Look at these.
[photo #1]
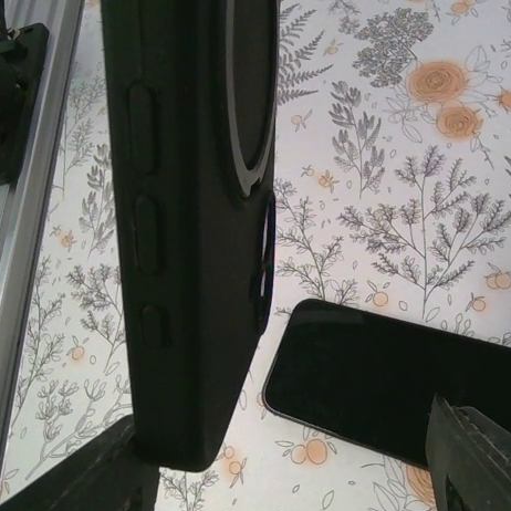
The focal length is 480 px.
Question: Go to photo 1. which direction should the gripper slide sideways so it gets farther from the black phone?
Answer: left

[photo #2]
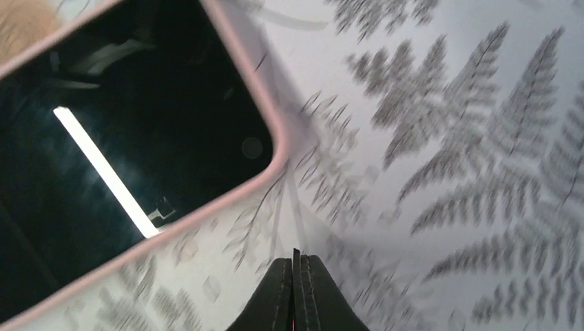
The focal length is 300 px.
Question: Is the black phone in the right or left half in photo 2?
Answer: left

